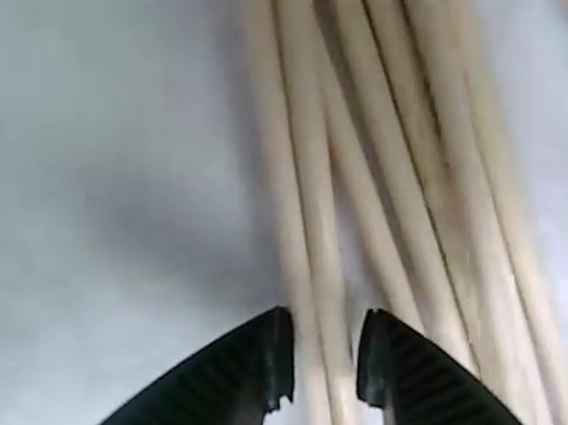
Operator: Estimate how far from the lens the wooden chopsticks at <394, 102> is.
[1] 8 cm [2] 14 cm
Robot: 2
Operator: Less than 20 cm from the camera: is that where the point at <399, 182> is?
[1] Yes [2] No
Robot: 1
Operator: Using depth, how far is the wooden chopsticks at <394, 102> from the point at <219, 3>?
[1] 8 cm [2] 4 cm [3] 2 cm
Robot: 2
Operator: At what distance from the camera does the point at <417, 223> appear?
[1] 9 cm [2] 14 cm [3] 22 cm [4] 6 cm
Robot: 2
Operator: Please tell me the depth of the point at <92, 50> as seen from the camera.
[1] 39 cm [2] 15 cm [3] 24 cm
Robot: 2
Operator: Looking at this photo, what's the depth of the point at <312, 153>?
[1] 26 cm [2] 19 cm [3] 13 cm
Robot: 3
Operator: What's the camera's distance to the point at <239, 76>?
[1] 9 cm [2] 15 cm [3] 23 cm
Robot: 2
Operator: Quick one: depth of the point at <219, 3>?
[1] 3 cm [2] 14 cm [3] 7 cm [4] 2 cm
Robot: 2
